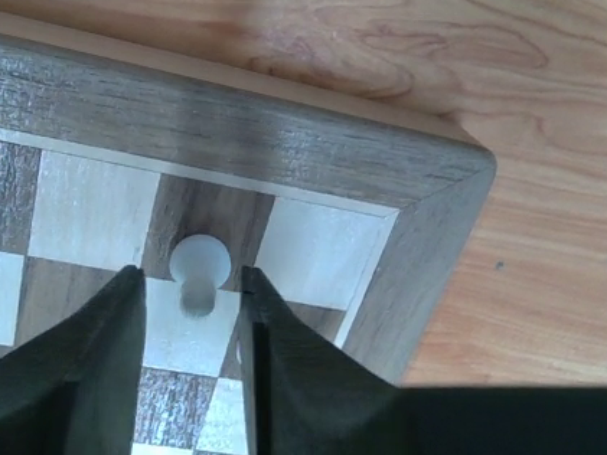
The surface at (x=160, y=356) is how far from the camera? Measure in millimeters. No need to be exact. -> Depth: 177 millimeters.
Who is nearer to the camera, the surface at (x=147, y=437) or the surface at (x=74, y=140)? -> The surface at (x=74, y=140) is closer.
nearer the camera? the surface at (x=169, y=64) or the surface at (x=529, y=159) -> The surface at (x=169, y=64) sits closer.
